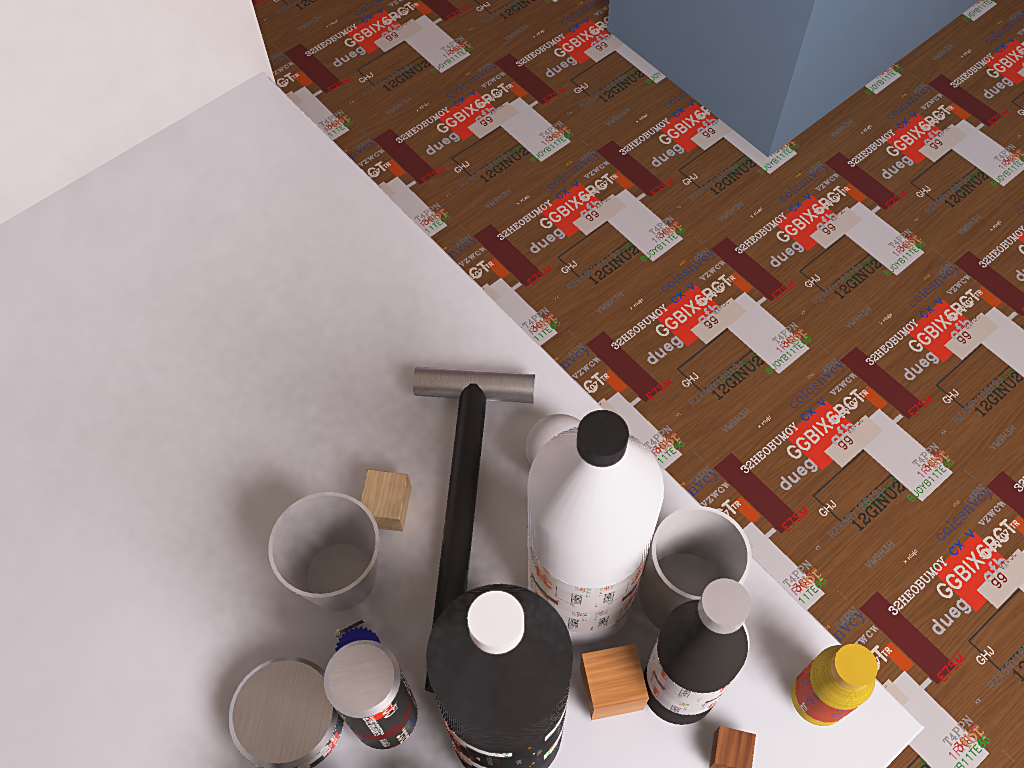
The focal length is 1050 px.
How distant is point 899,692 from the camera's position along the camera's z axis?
156.6cm

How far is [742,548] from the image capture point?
804 mm

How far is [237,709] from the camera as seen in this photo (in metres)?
0.81

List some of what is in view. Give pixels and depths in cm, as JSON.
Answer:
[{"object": "block", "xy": [613, 681], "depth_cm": 80.6}]

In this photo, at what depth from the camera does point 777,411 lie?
70.55 inches

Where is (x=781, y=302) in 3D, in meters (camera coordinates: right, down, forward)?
(0.487, -0.147, 1.897)

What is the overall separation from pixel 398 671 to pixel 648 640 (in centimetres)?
23.6

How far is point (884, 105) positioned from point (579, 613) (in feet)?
5.50

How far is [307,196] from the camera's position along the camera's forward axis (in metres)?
1.09

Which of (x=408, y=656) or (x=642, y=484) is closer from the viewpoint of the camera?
(x=642, y=484)

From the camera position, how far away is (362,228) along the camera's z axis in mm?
1068

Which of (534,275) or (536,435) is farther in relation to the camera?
(534,275)

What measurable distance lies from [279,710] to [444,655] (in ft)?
0.86

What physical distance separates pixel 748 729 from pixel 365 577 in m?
0.33

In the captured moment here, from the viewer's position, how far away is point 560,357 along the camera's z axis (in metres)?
1.85

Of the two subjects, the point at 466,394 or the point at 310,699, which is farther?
the point at 466,394

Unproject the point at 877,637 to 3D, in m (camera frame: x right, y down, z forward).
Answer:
(0.559, 0.388, 1.606)

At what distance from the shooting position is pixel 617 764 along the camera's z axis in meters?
0.82
